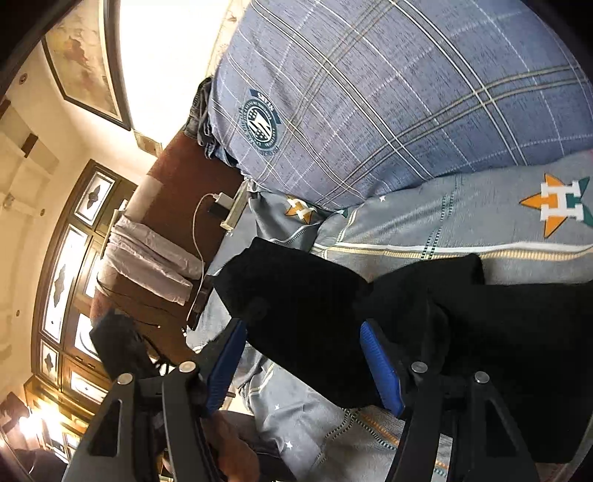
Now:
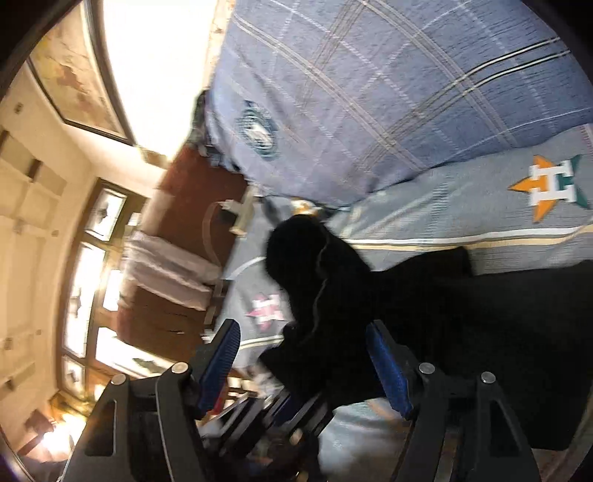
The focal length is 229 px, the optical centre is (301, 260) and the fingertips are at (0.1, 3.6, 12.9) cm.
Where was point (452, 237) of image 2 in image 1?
[457, 246]
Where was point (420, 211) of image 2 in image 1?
[424, 219]
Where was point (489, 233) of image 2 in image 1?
[497, 245]
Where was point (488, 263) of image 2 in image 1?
[496, 275]
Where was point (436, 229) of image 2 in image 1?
[439, 238]
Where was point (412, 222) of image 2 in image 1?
[414, 229]
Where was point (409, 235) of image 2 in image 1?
[411, 242]
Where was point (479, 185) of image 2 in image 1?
[487, 198]
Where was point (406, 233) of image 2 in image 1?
[408, 239]
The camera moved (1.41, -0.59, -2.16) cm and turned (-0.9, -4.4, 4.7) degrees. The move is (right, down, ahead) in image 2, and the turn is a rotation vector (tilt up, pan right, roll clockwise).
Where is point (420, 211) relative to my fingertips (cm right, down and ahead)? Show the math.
In image 1: (424, 219)
Lens distortion: large, but it mostly cancels out here
With the camera's turn undone = (424, 219) rotated by (0.9, 4.4, -4.7) degrees = (444, 202)
Disparity in x = 444 - 420 = 24 px
Pixels from centre = 444 - 301 = 143 px
Depth = (focal length × move right - pixels from centre × move ahead) / disparity = (229 × 1.41 - 143 × (-2.16)) / 24 = (322.89 - (-308.88)) / 24 = 631.77 / 24 = 26.3 cm
Right of the camera ≈ 15.6 cm
Down from the camera ≈ -6.3 cm
Offset = (right, down, depth) - fingertips = (15.6, -6.3, 26.3) - (0.1, 3.6, 12.9) = (15.5, -9.9, 13.4) cm
Would the fingertips close on that exact spot? no
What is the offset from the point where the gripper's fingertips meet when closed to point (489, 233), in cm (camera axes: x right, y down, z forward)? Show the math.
In image 1: (497, 245)
Lens distortion: too large to triangulate
Depth by eye ≈ 16.6 cm
Right of the camera ≈ 18.4 cm
Down from the camera ≈ -2.6 cm
Offset = (right, down, depth) - fingertips = (18.4, -2.6, 16.6) - (0.1, 3.6, 12.9) = (18.3, -6.2, 3.7) cm
Would the fingertips close on that exact spot? no
